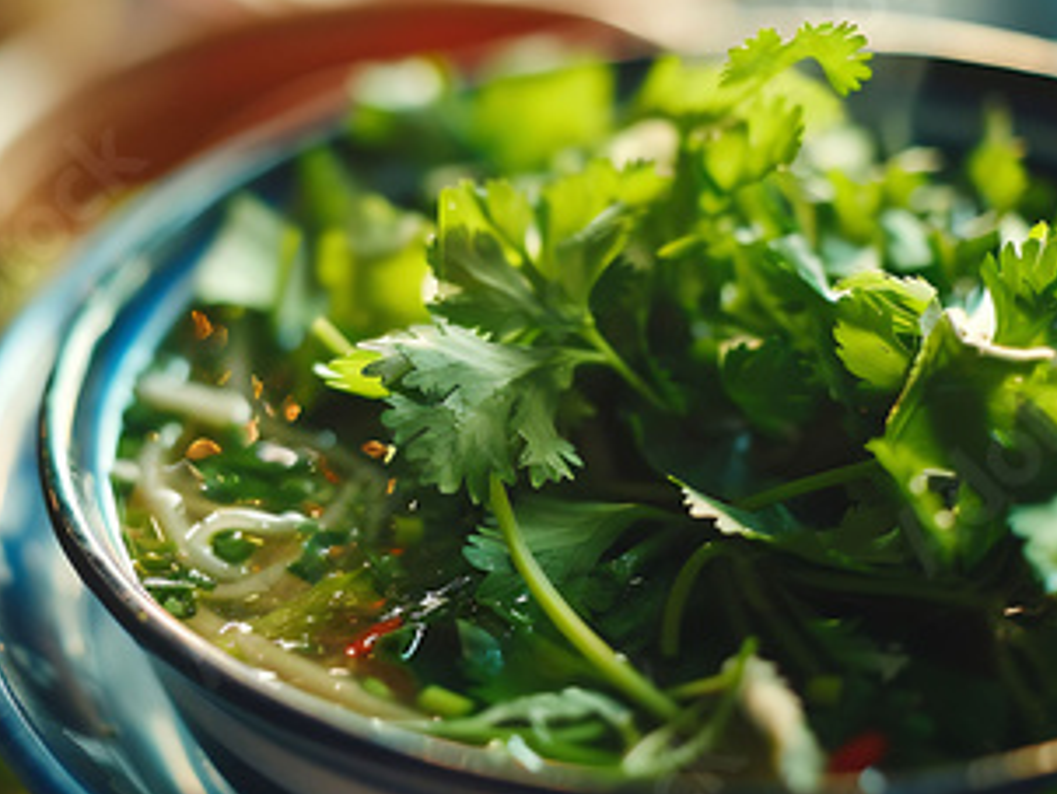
In this picture, how far from the camera is the cilantro stem @ <572, 617> (centimeters)? Roughly is fine. 26
What's the camera depth reading for the cilantro leaf @ <957, 438> (centimeters)? Roughly is fine. 25
Estimate how far from the lens the surface at <946, 739> is. I need it in centimeters. Roughly is fine. 25
So how far away from us is the surface at <995, 694> in this picture (centimeters)? Roughly is fine. 25
